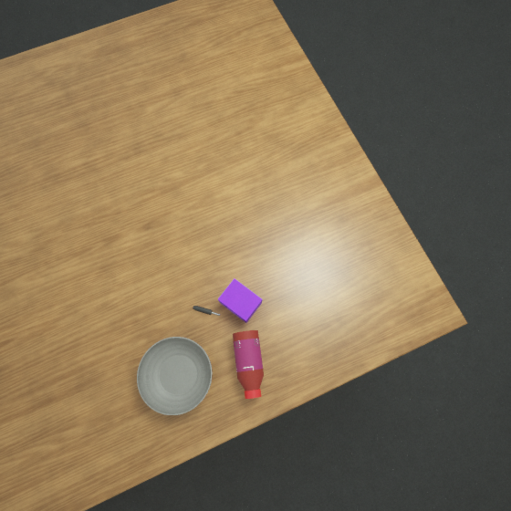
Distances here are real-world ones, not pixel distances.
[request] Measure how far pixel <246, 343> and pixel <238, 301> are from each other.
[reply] 8.0 centimetres
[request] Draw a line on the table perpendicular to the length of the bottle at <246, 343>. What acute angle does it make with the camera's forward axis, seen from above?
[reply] 82 degrees
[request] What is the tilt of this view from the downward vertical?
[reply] 17 degrees
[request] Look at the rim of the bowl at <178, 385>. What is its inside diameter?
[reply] 13.1 centimetres
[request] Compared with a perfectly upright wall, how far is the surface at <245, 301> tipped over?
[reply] 90 degrees
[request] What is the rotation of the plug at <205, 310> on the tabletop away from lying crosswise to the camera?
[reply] 16 degrees
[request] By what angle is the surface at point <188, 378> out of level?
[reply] 0 degrees
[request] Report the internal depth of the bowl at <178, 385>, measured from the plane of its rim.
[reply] 3.4 centimetres
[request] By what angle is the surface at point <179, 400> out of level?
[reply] 29 degrees
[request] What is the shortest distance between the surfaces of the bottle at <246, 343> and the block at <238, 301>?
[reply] 1.9 centimetres
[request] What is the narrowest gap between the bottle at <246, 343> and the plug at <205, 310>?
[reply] 4.7 centimetres
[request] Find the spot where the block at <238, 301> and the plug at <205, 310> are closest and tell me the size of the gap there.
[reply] 1.7 centimetres
